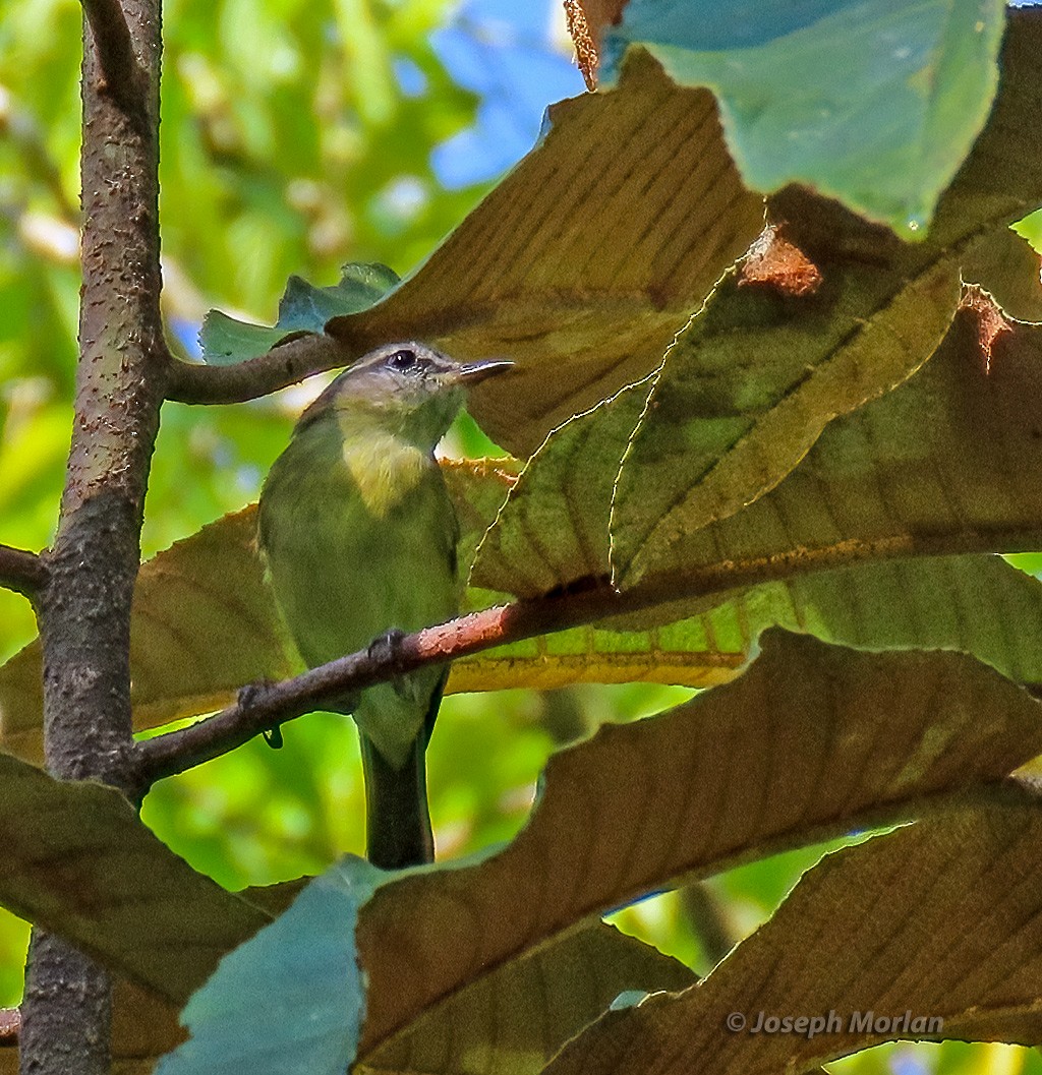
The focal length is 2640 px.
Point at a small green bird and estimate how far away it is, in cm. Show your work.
Location: (375, 558)
Opposite edges: (371, 352), (384, 868)
Size in pixels = √((384 − 371)² + (868 − 352)²) = 516 px
Physical size ≈ 10.8 cm
Distance from the camera = focal length × physical size / size in pixels = 2640 × 10.8 / 516 = 55.3 cm
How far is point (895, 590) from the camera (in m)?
0.32
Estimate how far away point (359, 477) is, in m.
0.56
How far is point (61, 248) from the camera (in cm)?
75.3
